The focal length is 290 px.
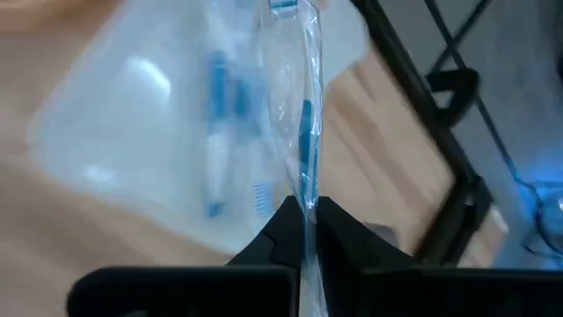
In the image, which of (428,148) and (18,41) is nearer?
(18,41)

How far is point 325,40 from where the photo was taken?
232mm

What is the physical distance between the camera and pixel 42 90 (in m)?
0.20

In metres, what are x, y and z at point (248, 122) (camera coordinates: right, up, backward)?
(-0.027, 0.029, -0.228)

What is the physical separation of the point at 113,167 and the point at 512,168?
2842 millimetres

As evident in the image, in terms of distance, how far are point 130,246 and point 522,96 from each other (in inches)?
116.34

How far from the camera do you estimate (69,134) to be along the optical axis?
0.20m

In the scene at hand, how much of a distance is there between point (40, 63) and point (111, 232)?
12.8cm

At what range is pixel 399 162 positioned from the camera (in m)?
0.37

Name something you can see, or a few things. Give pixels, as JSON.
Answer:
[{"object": "wrapped blue toothbrush", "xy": [304, 151]}]

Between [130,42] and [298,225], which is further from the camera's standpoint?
[130,42]

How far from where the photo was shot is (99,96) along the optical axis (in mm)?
210

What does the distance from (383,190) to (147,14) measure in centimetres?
30.9

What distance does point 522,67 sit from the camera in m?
2.26

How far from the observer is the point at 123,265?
22.4 centimetres

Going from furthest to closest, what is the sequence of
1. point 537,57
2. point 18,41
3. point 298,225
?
1. point 537,57
2. point 18,41
3. point 298,225

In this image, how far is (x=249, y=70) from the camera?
0.746ft

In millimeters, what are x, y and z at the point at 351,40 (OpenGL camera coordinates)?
(54, 93, -223)
